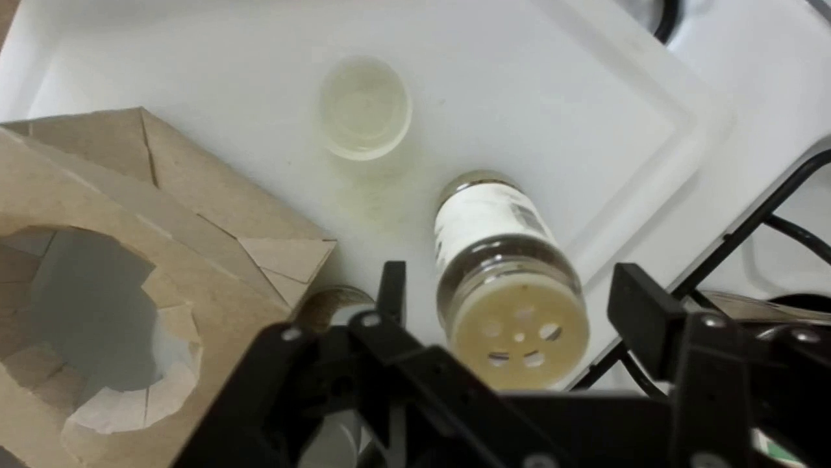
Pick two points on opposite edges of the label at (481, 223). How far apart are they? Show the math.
True size ≈ 3.9 cm
Endpoints: (435, 235), (536, 210)
Apparent size = √((536 − 435)² + (235 − 210)²) = 104 px
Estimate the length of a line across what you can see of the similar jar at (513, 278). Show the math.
True size ≈ 4.1 cm
Endpoints: (437, 292), (572, 268)
Apparent size = √((572 − 437)² + (292 − 268)²) = 137 px
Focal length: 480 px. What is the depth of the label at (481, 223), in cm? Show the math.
Distance from the camera = focal length × true size / apparent size = 480 × 3.9 / 104 = 18.0 cm
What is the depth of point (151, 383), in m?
0.256
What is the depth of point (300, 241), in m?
0.217
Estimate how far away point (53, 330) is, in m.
0.196
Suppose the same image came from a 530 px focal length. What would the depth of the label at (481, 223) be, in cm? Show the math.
Distance from the camera = focal length × true size / apparent size = 530 × 3.9 / 104 = 19.9 cm
